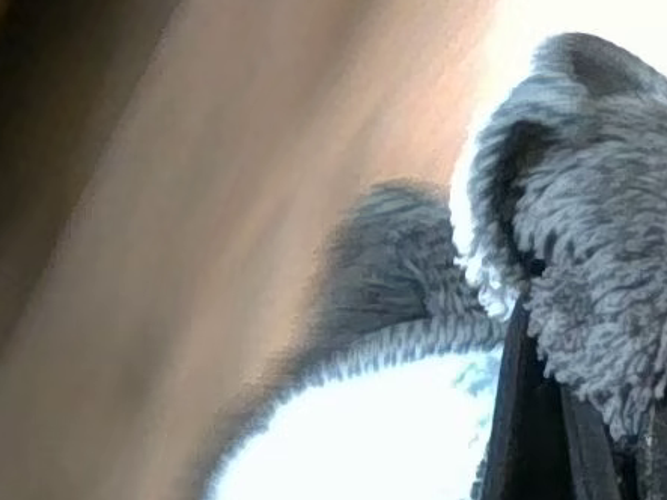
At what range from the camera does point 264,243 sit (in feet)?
0.592

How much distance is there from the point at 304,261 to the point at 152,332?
0.035 metres

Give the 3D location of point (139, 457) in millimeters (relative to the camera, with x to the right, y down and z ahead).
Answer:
(-36, 40, 194)

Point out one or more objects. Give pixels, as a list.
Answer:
- cloth (649, 238)

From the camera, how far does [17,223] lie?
22.0 cm

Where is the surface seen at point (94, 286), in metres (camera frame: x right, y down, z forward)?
(-0.045, 0.008, 0.202)

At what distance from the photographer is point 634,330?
9.2 cm

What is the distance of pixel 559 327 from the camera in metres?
0.099

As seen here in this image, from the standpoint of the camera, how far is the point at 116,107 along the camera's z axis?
0.661 feet

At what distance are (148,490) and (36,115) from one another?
0.081 meters

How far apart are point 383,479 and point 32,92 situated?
0.136m

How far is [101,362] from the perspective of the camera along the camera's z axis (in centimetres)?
20.0

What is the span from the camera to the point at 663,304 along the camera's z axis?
92 mm

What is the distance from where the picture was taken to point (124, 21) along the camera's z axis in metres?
0.202

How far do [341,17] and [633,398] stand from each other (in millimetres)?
124
